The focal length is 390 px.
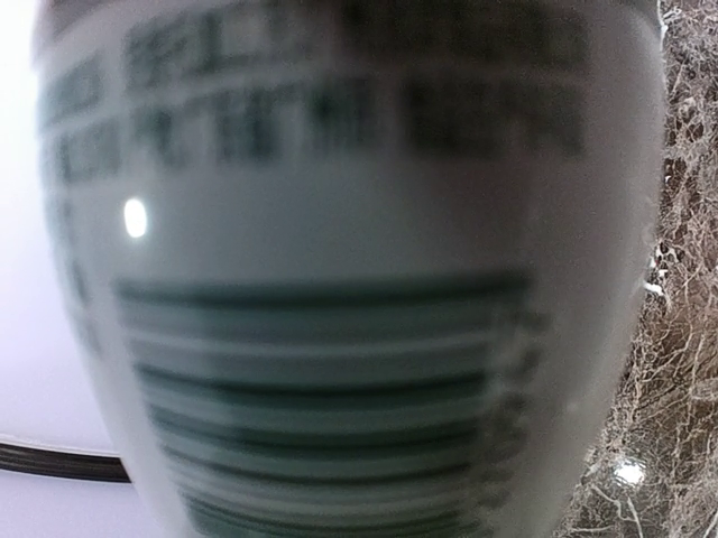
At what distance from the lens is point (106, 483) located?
1.427 feet

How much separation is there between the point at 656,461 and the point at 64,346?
2.105 ft

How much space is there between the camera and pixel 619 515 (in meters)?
0.205

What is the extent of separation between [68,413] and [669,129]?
761mm

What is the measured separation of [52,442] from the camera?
0.412 meters

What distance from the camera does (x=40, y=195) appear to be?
1.164 feet

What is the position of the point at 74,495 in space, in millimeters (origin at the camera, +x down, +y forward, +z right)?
(319, 381, -389)

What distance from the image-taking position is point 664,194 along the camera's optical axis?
22.8 centimetres

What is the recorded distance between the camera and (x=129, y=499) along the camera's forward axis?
0.427 meters

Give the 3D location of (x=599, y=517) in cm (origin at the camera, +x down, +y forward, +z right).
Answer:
(19.7, 21.7, 19.9)

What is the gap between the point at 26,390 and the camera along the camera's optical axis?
1.257 ft

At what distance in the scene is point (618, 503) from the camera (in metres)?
0.209

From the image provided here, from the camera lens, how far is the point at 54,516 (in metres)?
0.329

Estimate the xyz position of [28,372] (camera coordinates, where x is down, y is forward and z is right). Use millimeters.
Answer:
(139, 383, -436)
